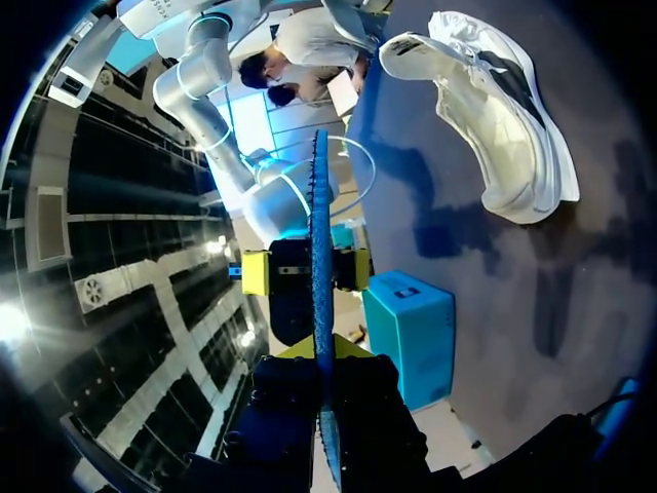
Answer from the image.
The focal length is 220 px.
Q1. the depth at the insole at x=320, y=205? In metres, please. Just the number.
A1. 0.09

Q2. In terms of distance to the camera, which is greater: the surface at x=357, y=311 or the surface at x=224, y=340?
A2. surface at x=224, y=340

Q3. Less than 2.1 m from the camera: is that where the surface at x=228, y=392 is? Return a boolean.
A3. False

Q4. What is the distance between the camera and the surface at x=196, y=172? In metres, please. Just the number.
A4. 4.99

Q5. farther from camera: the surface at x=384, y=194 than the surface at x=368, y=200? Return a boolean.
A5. False

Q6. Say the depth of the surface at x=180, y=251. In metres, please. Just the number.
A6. 4.22

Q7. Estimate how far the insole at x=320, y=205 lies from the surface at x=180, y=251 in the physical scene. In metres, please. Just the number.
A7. 5.35

